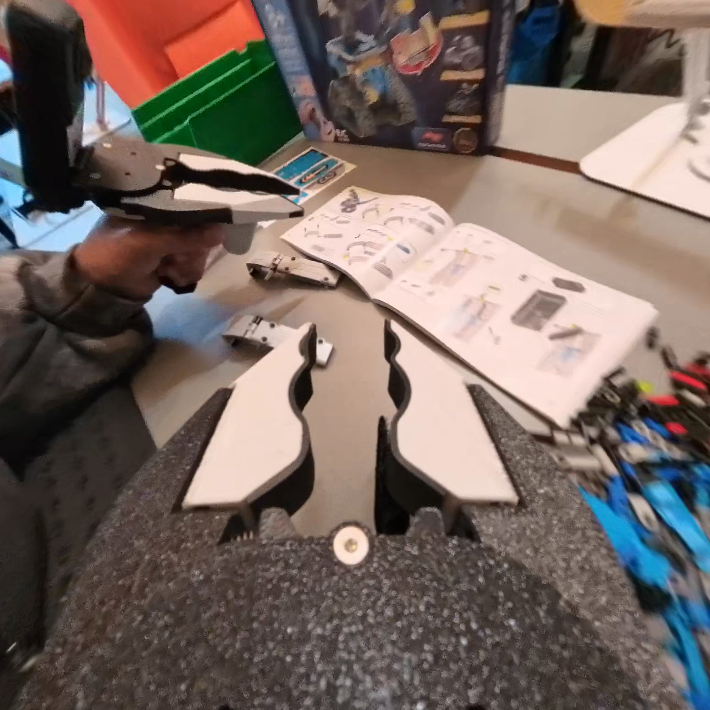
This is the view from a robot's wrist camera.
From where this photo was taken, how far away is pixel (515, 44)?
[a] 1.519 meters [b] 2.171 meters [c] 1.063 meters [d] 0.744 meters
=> a
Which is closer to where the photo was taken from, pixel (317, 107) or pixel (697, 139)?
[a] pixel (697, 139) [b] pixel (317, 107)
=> a
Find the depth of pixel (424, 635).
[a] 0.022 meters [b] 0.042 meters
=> b
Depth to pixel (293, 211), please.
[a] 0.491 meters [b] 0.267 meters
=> b
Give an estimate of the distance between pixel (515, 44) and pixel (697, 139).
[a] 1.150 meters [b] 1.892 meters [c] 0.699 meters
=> b
